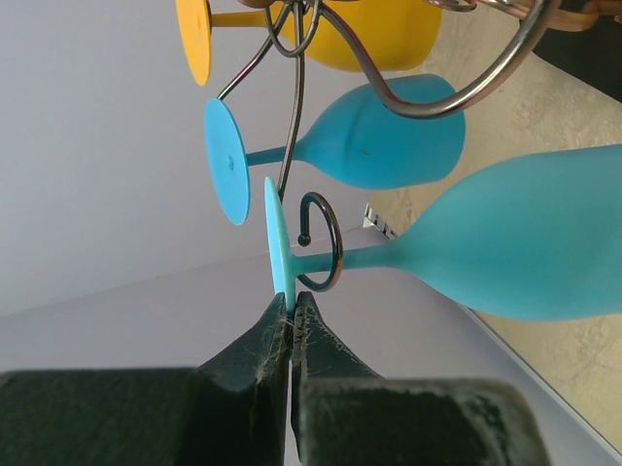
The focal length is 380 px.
Question: Tell me if pixel (x=259, y=186) is nearer to the camera than 40 centimetres.
Answer: Nope.

Question: Are the camera and pixel (x=322, y=119) separated by more than 18 centimetres?
Answer: Yep.

Question: Which is closer: pixel (x=356, y=327), pixel (x=313, y=325)?
Answer: Pixel (x=313, y=325).

Question: Any idea how far pixel (x=259, y=186) is from pixel (x=277, y=92)? Roughly is fine. Spell it out.
Answer: Fifteen centimetres.

Question: Find the real distance, not the image one, between pixel (x=356, y=327) and pixel (x=313, y=325). Roughly is fine. Spell it out.
Answer: Forty-eight centimetres.

Question: Relative to the camera, is pixel (x=277, y=92) nearer than pixel (x=81, y=115)?
Answer: Nope.

Question: Please report the distance between the lens and pixel (x=452, y=70). Roughly is fine. Spell it out.
Answer: Forty-eight centimetres.

